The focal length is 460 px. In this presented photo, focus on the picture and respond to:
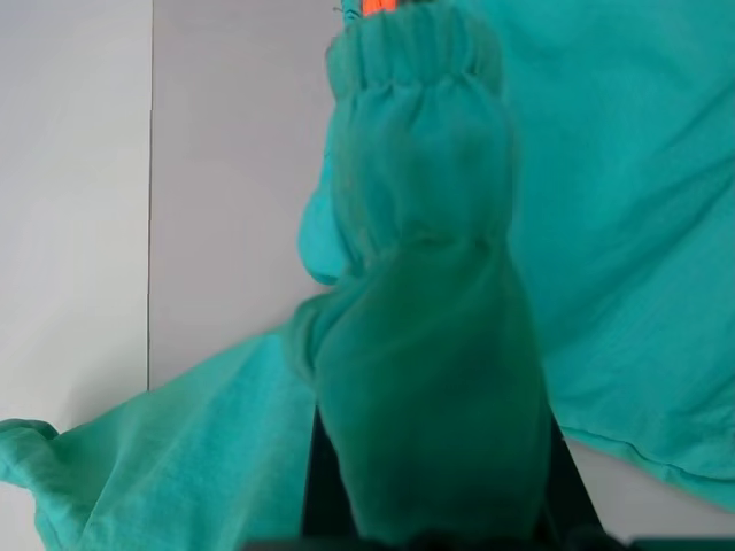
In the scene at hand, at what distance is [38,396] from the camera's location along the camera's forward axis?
26.5 cm

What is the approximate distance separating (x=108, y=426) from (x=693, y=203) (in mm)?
244

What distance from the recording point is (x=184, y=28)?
1.073ft

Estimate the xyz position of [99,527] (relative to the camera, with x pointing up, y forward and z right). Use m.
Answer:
(-0.092, 0.163, -0.097)

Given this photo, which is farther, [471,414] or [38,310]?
[38,310]

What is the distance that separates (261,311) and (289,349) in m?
0.154

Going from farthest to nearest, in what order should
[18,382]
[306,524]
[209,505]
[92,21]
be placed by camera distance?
[92,21] → [18,382] → [209,505] → [306,524]

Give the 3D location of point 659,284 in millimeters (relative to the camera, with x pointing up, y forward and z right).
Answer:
(-2, 149, 99)

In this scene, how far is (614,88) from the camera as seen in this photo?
165 millimetres

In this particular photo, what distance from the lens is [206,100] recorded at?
296 millimetres

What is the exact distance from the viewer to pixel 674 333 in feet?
0.475

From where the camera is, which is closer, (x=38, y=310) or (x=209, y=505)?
(x=209, y=505)

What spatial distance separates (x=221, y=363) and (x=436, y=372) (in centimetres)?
13.5

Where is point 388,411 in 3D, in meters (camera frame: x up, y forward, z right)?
(-0.021, 0.072, 0.004)

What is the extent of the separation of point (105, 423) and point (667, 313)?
0.735 ft

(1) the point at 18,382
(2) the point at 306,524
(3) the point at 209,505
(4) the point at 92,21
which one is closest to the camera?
(2) the point at 306,524

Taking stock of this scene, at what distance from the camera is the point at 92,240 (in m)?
0.290

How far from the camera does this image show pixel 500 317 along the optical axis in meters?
0.080

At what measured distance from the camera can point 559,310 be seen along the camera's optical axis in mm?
153

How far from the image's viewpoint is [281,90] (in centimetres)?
27.8

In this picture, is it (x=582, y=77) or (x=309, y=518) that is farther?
(x=582, y=77)

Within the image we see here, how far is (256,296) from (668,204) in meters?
0.187

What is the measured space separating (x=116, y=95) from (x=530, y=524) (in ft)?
1.227
